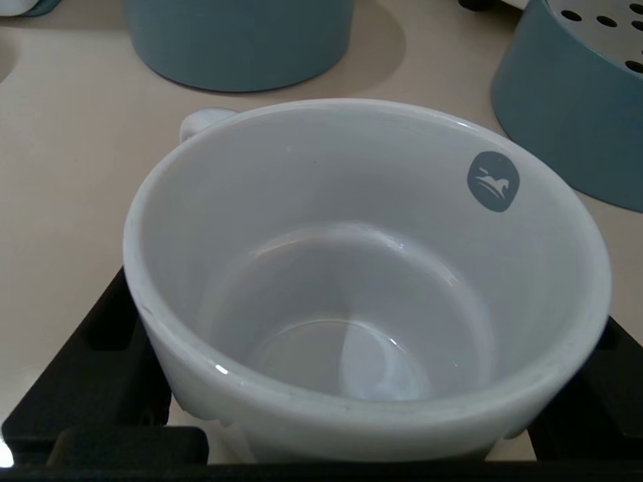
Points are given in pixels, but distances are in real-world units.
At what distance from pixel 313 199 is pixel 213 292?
0.114 ft

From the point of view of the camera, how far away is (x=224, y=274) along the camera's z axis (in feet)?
0.360

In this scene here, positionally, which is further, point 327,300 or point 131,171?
point 131,171

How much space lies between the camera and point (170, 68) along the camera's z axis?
0.191m

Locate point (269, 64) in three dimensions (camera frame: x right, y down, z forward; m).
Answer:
(-0.023, -0.076, 0.187)

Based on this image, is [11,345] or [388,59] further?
[388,59]

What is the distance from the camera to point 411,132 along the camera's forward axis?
0.104 m

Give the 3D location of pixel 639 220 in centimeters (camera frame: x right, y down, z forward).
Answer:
(12.2, -0.8, 17.3)

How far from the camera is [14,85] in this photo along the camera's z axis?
190 millimetres

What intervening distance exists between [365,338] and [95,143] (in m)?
0.134

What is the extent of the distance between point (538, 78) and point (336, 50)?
0.087m

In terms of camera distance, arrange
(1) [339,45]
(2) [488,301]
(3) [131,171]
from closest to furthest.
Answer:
1. (2) [488,301]
2. (3) [131,171]
3. (1) [339,45]

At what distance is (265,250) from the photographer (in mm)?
116

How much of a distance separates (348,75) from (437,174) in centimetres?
12.0

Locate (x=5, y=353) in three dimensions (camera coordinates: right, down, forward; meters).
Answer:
(-0.096, 0.034, 0.127)

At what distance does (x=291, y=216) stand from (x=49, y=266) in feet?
0.298

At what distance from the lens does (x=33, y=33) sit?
8.30 inches

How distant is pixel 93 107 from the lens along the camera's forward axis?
18.6 centimetres

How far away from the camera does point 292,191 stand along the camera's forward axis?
0.111 m

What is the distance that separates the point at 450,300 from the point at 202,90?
14.7cm

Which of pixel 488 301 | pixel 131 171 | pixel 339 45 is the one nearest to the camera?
pixel 488 301

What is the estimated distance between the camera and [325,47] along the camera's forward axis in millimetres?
196

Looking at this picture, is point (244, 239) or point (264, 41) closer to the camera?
point (244, 239)
